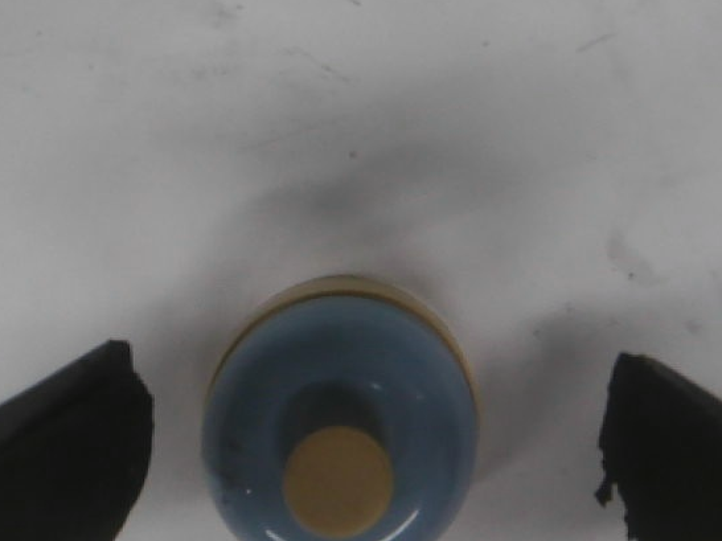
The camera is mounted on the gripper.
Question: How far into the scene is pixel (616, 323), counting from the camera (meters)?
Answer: 0.164

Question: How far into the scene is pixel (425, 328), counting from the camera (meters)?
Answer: 0.137

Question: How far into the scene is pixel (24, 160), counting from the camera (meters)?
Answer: 0.160

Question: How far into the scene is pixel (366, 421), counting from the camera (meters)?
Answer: 0.120

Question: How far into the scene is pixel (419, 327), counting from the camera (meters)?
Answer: 0.135

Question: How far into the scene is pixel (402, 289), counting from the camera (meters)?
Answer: 0.162

